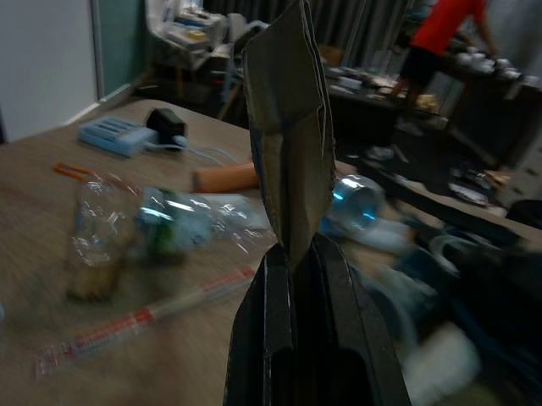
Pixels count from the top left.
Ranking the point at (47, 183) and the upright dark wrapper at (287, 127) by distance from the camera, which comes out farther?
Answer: the point at (47, 183)
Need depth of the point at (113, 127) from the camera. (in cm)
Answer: about 46.5 cm
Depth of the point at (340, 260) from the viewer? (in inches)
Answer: about 3.4 in
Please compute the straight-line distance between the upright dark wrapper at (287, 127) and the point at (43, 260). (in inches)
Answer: about 10.6 in
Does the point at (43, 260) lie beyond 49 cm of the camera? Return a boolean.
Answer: false
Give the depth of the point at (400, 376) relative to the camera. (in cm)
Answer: about 6.7 cm
